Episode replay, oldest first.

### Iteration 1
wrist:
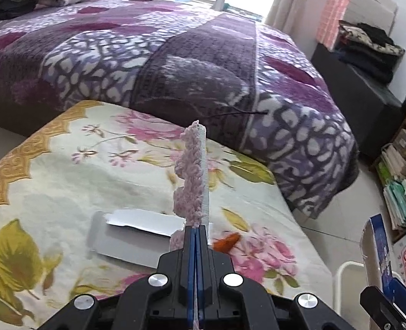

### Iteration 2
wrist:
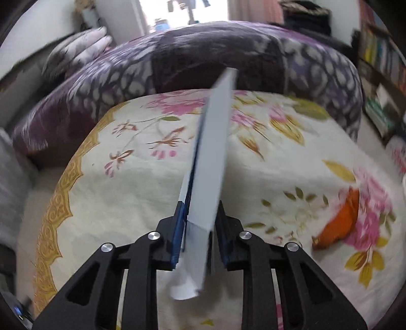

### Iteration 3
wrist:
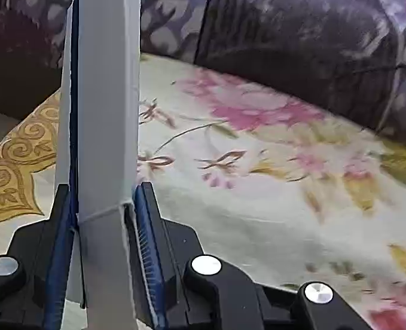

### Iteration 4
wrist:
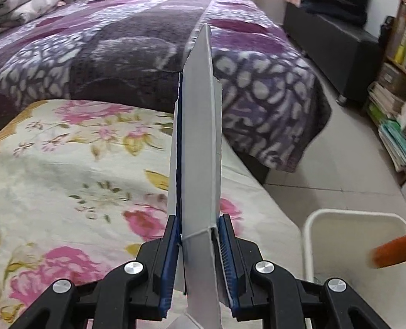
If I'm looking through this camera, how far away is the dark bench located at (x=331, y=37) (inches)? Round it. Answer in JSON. {"estimate_in": 41}
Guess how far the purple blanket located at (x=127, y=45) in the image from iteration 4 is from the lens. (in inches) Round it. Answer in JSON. {"estimate_in": 18}
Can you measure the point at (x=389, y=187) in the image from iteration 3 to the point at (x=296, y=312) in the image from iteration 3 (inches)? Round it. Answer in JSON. {"estimate_in": 14}
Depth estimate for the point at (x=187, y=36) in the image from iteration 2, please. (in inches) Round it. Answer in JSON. {"estimate_in": 10}
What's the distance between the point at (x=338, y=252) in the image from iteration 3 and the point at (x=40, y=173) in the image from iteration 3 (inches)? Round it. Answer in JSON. {"estimate_in": 11}
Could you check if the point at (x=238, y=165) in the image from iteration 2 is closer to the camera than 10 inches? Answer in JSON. {"estimate": true}
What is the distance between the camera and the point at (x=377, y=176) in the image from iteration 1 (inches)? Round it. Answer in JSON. {"estimate_in": 42}
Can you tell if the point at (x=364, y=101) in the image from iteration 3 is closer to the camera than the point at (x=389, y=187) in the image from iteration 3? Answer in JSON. {"estimate": false}
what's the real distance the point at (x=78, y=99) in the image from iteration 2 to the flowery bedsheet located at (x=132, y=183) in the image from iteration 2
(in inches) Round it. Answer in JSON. {"estimate_in": 14}
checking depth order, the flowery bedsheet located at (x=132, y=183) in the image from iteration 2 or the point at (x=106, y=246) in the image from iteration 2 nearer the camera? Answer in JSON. {"estimate": "point at (x=106, y=246) in the image from iteration 2"}
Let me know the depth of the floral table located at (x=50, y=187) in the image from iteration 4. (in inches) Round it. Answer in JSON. {"estimate_in": 12}
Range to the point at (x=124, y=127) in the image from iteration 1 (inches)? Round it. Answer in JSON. {"estimate_in": 17}
